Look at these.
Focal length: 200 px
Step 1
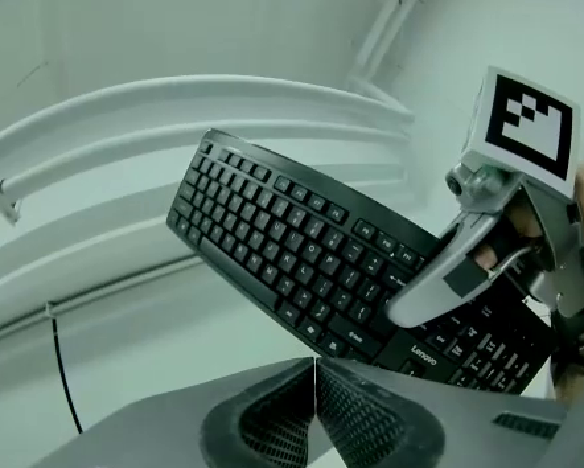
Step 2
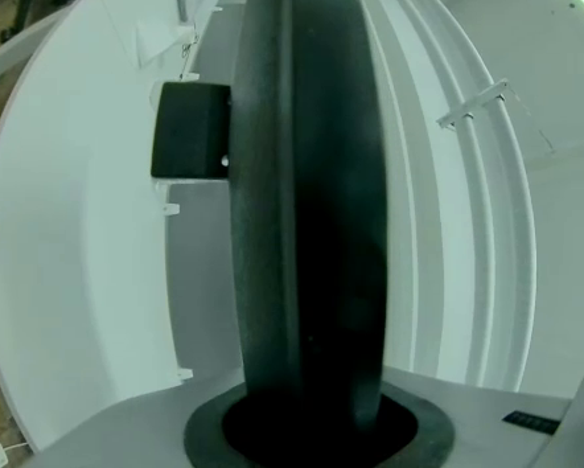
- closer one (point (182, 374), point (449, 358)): Point (182, 374).
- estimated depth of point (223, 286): 68cm.
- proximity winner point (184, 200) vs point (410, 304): Point (184, 200).
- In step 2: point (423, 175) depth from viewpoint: 98cm.
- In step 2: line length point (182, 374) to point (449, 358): 129cm.
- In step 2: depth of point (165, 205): 68cm.
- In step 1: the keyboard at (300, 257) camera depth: 17cm.
